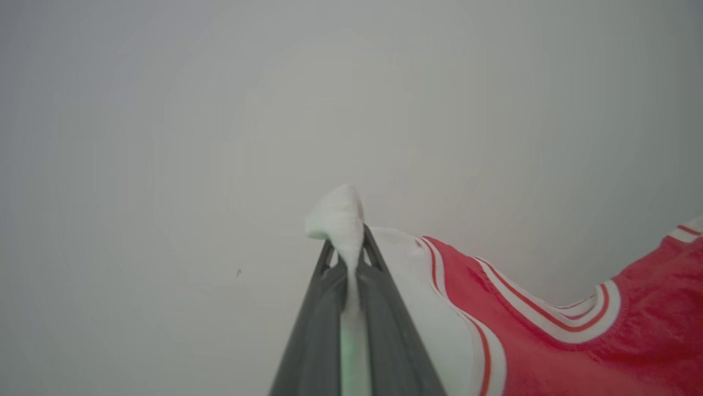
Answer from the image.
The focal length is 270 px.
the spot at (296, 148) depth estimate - 10.8 inches
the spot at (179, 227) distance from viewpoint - 10.5 inches
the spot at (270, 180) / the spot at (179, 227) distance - 4.0 inches
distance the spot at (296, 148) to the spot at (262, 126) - 1.6 inches
